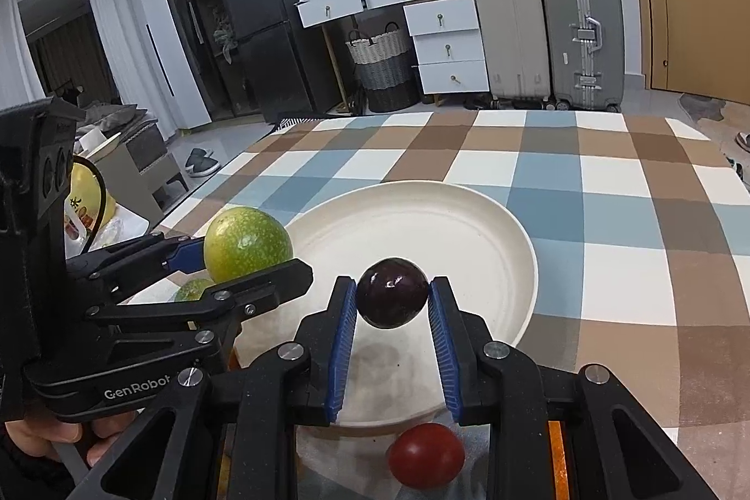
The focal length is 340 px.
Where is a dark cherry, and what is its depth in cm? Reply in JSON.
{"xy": [391, 290], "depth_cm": 11.3}
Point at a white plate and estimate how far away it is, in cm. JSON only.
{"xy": [452, 231], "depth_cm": 24.5}
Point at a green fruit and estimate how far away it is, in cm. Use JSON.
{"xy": [245, 240], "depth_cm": 14.9}
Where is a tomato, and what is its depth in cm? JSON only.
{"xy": [425, 459], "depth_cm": 10.7}
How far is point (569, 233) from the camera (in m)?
0.22
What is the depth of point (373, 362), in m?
0.18
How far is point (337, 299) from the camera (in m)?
0.11
